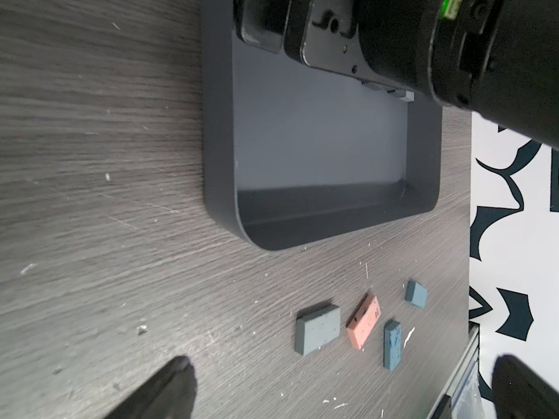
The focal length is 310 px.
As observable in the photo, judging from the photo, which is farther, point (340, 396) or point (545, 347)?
point (545, 347)

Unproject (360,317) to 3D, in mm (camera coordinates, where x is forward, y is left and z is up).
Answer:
(297, -81, -98)

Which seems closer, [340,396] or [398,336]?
[340,396]

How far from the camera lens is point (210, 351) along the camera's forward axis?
0.198 metres

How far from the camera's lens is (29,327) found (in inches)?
5.68

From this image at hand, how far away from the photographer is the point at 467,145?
0.539m

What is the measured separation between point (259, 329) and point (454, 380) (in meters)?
0.531

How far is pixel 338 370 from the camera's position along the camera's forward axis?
0.954 ft

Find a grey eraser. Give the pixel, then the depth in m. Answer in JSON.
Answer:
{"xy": [318, 330], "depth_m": 0.251}

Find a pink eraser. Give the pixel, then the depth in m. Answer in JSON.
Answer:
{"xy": [362, 326], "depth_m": 0.299}

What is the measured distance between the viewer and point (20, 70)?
0.443 feet

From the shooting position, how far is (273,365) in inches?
9.22

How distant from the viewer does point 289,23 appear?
120 millimetres

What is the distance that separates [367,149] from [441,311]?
1.120ft

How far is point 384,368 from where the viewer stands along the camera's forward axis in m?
0.356

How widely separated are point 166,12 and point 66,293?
12.9 centimetres

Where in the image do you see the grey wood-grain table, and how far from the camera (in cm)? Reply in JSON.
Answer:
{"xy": [28, 172], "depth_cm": 13.9}

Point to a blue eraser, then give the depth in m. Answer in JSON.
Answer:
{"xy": [393, 344], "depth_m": 0.348}

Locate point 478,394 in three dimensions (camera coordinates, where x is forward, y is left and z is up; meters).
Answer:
(0.662, -0.464, -0.406)

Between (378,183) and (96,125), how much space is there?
244 mm

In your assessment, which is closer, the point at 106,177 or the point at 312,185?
the point at 106,177
